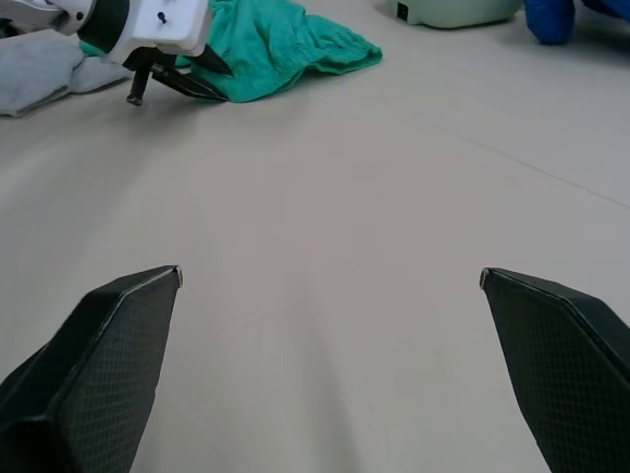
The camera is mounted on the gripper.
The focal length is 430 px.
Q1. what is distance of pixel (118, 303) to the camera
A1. 2.8 inches.

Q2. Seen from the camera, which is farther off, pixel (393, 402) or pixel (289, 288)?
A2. Pixel (289, 288).

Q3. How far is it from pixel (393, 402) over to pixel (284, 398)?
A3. 1.8 inches.

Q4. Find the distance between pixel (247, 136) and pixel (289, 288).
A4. 7.2 inches.

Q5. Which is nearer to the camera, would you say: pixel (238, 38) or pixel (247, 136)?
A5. Pixel (247, 136).

